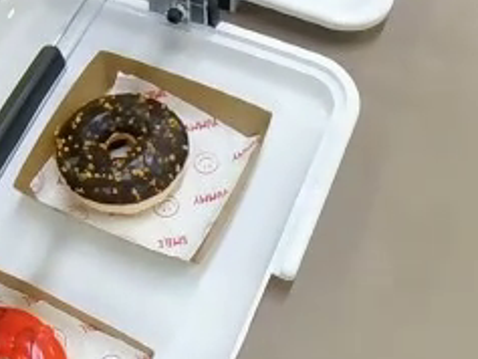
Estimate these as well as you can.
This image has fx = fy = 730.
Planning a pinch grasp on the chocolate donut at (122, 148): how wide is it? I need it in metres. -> 0.089 metres
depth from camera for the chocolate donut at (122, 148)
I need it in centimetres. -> 50.5 centimetres
